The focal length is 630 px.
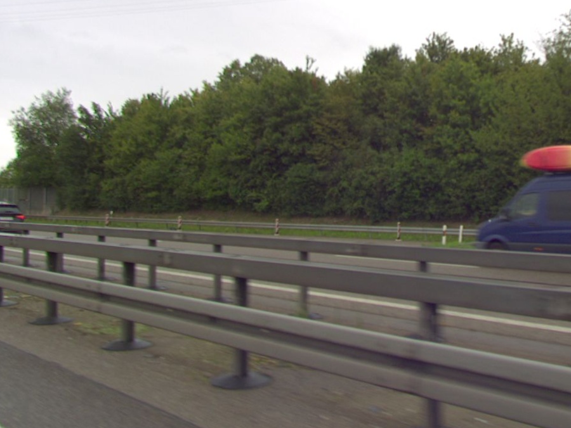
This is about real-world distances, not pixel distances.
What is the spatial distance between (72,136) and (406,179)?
39885 mm

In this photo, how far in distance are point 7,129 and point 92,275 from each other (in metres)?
70.8

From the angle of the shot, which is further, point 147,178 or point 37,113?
point 37,113

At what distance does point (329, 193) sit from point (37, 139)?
4460 centimetres

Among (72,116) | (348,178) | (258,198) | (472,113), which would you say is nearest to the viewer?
(472,113)

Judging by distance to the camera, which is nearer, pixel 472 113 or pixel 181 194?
pixel 472 113

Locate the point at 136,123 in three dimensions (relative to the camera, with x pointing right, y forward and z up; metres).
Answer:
(-15.52, 70.82, 9.46)

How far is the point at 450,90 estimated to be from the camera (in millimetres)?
40433

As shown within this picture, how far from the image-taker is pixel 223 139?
52.9 m

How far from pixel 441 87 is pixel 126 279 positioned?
3546 cm

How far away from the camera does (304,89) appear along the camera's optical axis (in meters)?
51.3

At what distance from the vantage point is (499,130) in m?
37.7

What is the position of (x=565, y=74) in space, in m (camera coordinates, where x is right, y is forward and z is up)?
(18.39, 39.10, 8.94)

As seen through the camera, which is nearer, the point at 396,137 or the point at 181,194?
the point at 396,137

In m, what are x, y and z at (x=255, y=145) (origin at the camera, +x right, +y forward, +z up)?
(-2.32, 52.39, 5.43)

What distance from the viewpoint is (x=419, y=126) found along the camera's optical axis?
45524 millimetres

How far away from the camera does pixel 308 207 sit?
48842 mm

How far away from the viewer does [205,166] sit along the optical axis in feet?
190

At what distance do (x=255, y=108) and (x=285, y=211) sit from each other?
9239mm

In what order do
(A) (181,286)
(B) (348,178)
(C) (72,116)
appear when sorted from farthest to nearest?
(C) (72,116), (B) (348,178), (A) (181,286)

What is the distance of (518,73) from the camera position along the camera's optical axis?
4519 centimetres

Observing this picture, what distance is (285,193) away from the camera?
50.6m

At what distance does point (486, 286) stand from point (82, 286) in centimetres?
770
